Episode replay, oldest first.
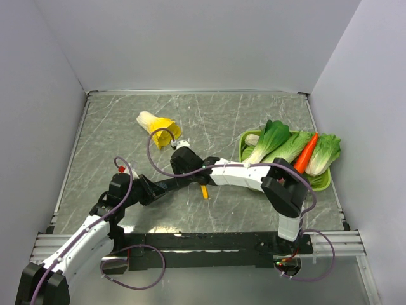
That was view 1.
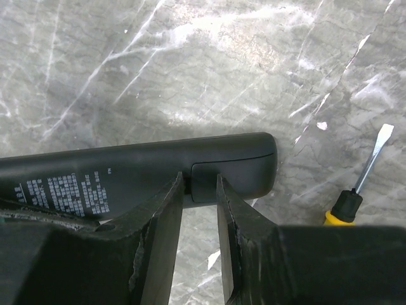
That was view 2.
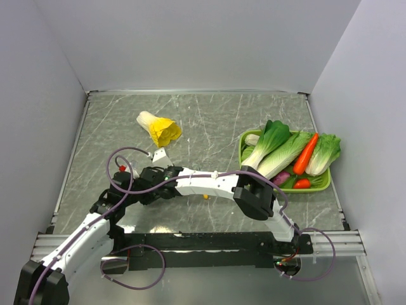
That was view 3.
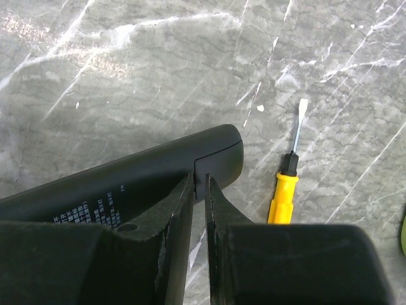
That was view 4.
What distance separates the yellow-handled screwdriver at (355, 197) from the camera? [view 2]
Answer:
16.2 centimetres
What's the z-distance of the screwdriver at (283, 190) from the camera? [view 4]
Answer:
22.0 centimetres
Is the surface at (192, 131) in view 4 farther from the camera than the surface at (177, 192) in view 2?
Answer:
yep
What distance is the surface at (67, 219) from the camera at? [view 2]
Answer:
13.8 centimetres
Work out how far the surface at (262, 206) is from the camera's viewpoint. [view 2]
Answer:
19.5 centimetres
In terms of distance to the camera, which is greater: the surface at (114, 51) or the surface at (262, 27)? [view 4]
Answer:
the surface at (262, 27)
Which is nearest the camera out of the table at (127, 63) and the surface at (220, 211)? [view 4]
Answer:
the surface at (220, 211)
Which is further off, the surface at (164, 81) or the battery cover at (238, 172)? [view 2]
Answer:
the surface at (164, 81)
